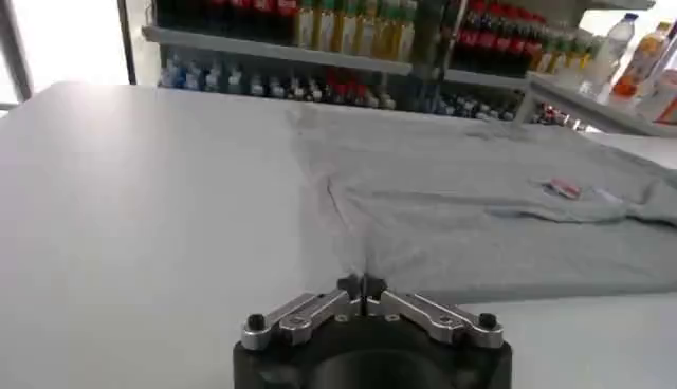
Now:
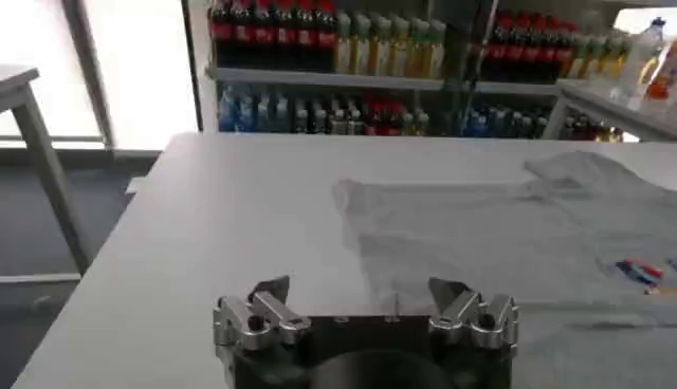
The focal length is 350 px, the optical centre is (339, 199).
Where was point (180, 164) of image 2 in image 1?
[56, 117]
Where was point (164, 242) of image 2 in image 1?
out of view
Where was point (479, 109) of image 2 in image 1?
[447, 99]
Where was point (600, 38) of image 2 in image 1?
[568, 34]
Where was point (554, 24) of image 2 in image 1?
[526, 15]
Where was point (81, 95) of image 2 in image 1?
out of view
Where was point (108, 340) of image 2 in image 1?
out of view
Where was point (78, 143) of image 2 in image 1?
out of view
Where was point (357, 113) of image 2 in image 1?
[318, 94]
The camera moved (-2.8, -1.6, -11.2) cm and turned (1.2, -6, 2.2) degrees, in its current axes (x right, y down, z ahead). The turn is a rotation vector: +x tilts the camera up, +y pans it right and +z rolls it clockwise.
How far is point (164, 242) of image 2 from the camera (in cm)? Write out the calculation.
Same point in image 1: out of view, so can't triangulate
Depth by eye: about 36.0 cm
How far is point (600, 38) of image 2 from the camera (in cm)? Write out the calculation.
Same point in image 1: (568, 34)
Lens distortion: small
Corrected for the turn = (568, 34) rotated by (-1.2, 6, -2.2) degrees = (615, 20)
Shift in y = 20 - 38 = -18 px
Pixels from centre = 20 - 199 = -179 px
Depth = (focal length * move down - pixels from centre * move ahead) / shift = (350 * (-1.6) - (-179) * (-11.2)) / (-18) = (-560 - 2004.8) / (-18) = -2564.8 / (-18) = 142.5 cm
